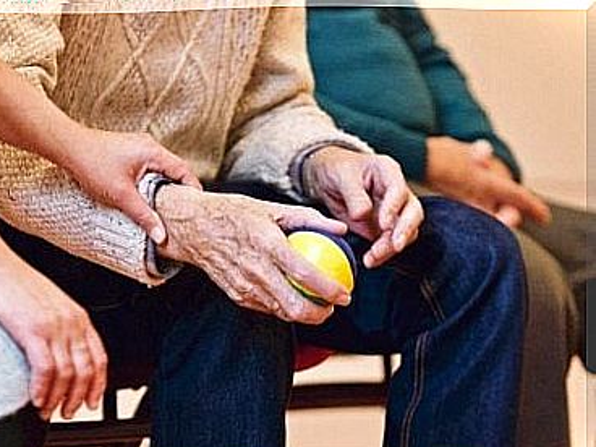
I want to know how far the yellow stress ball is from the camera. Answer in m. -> 1.84 m
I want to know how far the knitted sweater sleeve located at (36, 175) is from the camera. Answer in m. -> 1.88 m
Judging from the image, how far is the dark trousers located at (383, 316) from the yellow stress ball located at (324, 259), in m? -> 0.20 m
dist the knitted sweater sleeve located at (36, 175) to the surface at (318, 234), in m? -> 0.27 m
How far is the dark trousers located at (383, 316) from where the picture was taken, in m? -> 2.01 m
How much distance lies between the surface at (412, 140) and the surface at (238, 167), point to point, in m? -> 0.20 m
